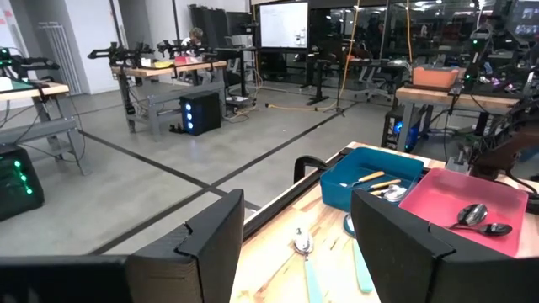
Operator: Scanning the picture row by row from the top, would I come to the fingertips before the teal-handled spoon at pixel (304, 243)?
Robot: Yes.
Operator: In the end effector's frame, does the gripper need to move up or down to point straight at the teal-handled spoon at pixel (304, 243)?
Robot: You'd move down.
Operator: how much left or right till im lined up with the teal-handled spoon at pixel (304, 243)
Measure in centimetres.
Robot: That's 4.9 cm right.
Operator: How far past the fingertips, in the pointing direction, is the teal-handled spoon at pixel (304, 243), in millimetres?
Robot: Around 330 mm to go.
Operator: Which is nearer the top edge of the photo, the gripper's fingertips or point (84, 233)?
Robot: The gripper's fingertips are nearer the top of the photo than point (84, 233).
